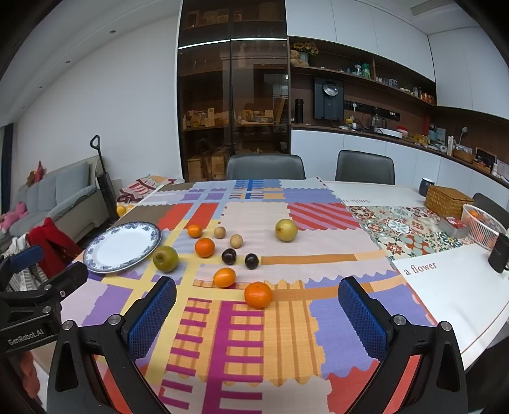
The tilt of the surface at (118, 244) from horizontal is 2 degrees.
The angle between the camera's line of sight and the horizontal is 24 degrees.
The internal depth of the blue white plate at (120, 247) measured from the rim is 1.1 centimeters.
